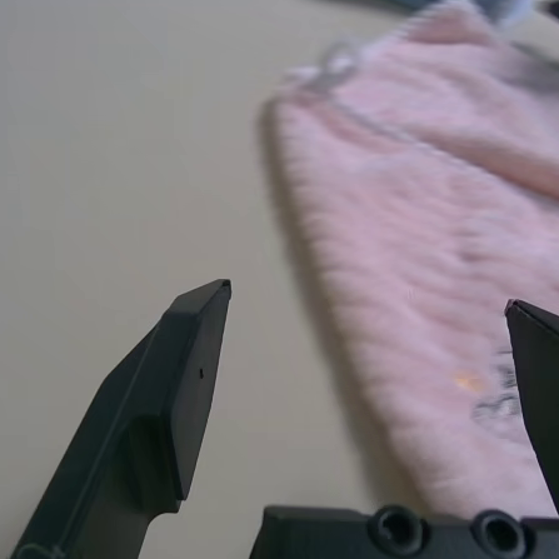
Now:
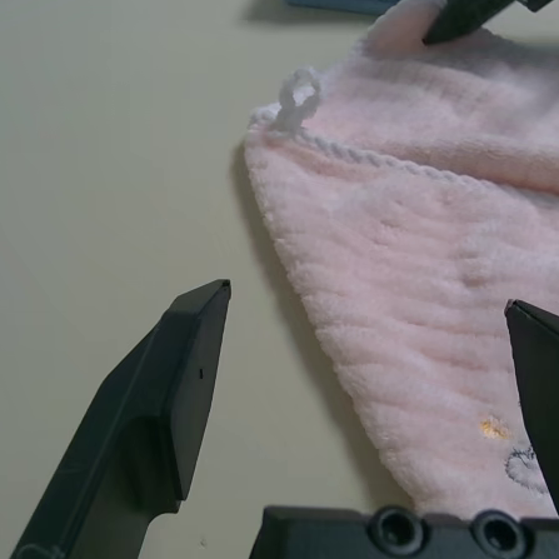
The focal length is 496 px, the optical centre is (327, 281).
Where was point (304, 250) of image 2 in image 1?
[319, 201]
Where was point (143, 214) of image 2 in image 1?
[172, 143]
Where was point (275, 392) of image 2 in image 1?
[277, 318]
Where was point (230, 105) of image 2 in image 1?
[267, 62]
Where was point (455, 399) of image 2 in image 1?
[438, 350]
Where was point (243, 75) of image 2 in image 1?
[282, 38]
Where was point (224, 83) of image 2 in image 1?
[263, 41]
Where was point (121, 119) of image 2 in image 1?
[161, 54]
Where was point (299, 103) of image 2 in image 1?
[334, 71]
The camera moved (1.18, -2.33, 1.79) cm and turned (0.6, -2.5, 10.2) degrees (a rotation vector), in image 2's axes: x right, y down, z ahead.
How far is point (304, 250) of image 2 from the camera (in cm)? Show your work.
In image 1: (319, 201)
Lens distortion: small
Without the rotation = (319, 201) rotated by (-0.6, 2.5, -10.2) degrees = (327, 207)
Shift in y = 207 - 250 = -43 px
Pixels from centre = 207 - 281 = -74 px
Depth = (focal length × move down - pixels from centre × move ahead) / shift = (496 × (-2.33) - (-74) × 1.79) / (-43) = (-1155.68 - (-132.46)) / (-43) = -1023.22 / (-43) = 23.8 cm
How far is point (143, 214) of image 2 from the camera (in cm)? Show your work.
In image 1: (172, 143)
Lens distortion: small
Without the rotation = (172, 143) rotated by (-0.6, 2.5, -10.2) degrees = (175, 178)
Shift in y = 178 - 214 = -36 px
Pixels from centre = 178 - 281 = -103 px
Depth = (focal length × move down - pixels from centre × move ahead) / shift = (496 × (-2.33) - (-103) × 1.79) / (-36) = (-1155.68 - (-184.37)) / (-36) = -971.31 / (-36) = 27.0 cm
